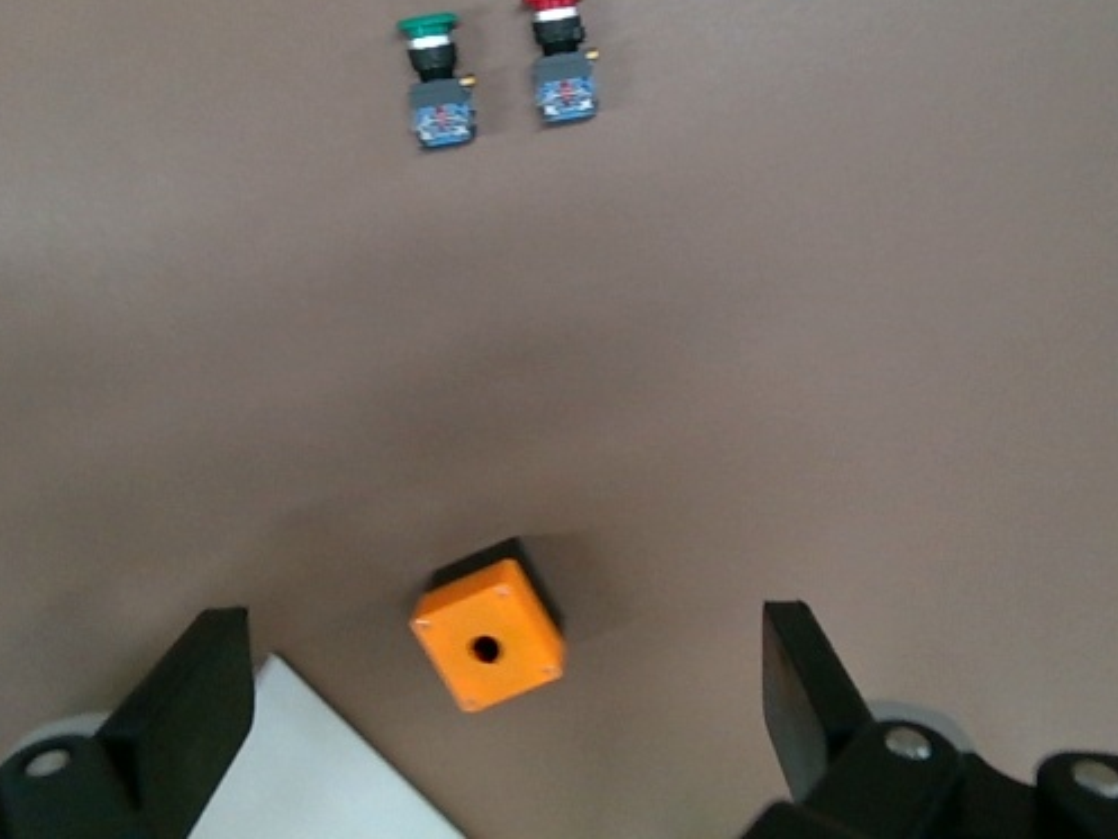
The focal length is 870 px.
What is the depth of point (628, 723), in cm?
65.9
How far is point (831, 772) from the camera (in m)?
0.105
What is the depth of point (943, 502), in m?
0.599
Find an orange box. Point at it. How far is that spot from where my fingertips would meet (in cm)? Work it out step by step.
Where the fingertips would meet: pixel (508, 619), depth ≈ 16.4 cm
Orange box: pixel (487, 624), depth ≈ 57.4 cm
Forward = object depth - fingertip depth = 57.4 - 16.4 = 41.0 cm
Right of the fingertips ≈ -4.1 cm
Down from the fingertips ≈ 15.3 cm
Total distance = sqrt(forward^2 + right^2 + down^2) = sqrt(41.0^2 + (-4.1)^2 + 15.3^2) = 44.0 cm
